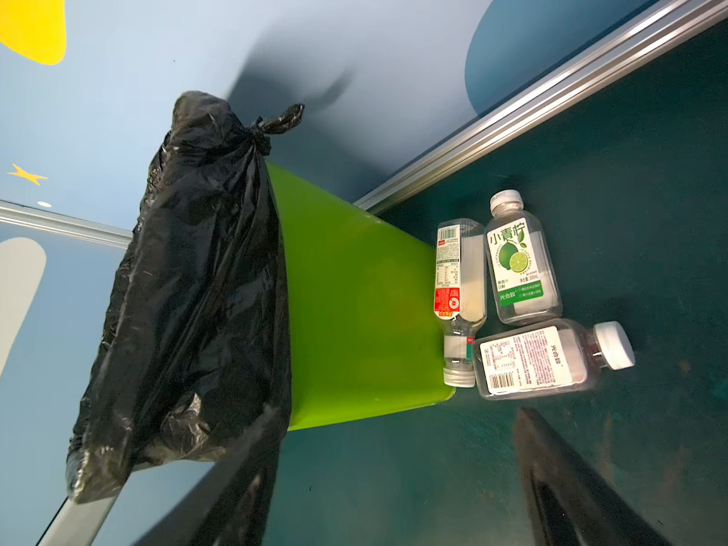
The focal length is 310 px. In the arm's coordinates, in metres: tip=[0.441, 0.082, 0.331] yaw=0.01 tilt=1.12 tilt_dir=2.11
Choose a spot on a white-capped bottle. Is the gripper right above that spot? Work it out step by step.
White-capped bottle: pixel (518, 256)
Spot straight below the gripper: (627, 404)
Gap right in the image: about -0.058 m
Gap up in the image: about 0.151 m
Image right, in the arm's axes = (cos(yaw), sin(yaw)) = (cos(0.01), sin(0.01)) = (1.000, 0.010)
Image up, in the arm's axes = (-sin(yaw), cos(yaw)) = (-0.010, 1.000)
Move = gap right * image right + gap up * image up = -0.058 * (1.000, 0.010) + 0.151 * (-0.010, 1.000) = (-0.060, 0.150) m
Goal = tip + move = (0.441, 0.082) + (-0.060, 0.150) = (0.381, 0.232) m
Length of the move = sqrt((-0.060)^2 + 0.150^2) = 0.162 m
Lined up (within 0.02 m)? 0.162 >= 0.02, so no
